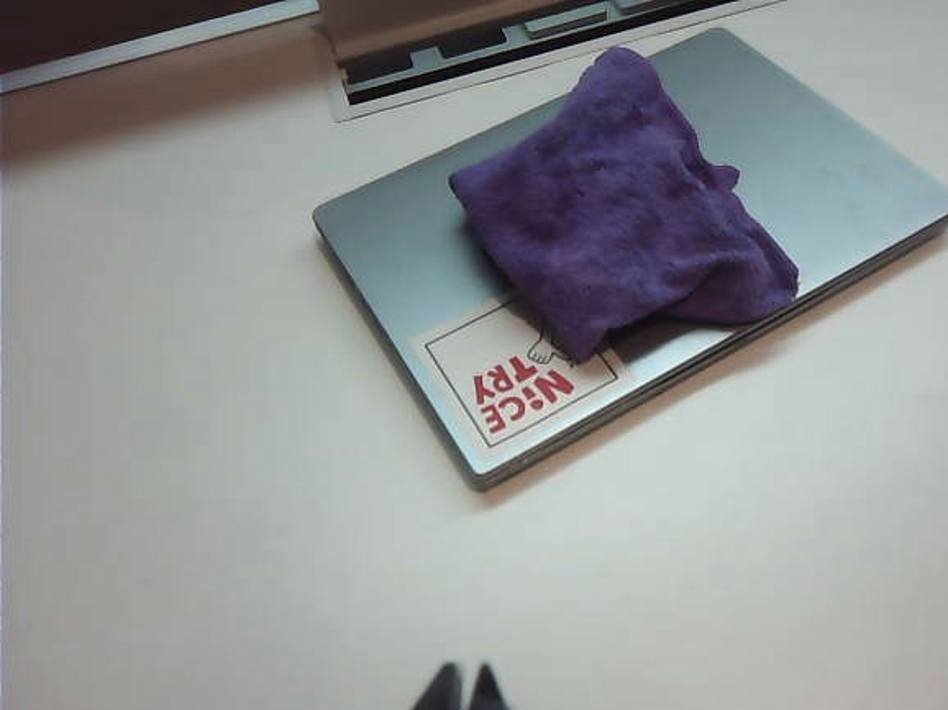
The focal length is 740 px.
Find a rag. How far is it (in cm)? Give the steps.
Pixel: (622, 209)
Edges: (541, 127), (698, 323)
Size in the image = sqrt((698 - 541)^2 + (323 - 127)^2) = 251 px
True size ≈ 13.4 cm
Depth = focal length * true size / size in the image = 740 * 13.4 / 251 = 39.5 cm
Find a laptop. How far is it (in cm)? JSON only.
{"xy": [837, 164], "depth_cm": 45.8}
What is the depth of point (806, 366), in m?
0.40
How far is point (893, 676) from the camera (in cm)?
31.5
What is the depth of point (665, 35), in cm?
58.5
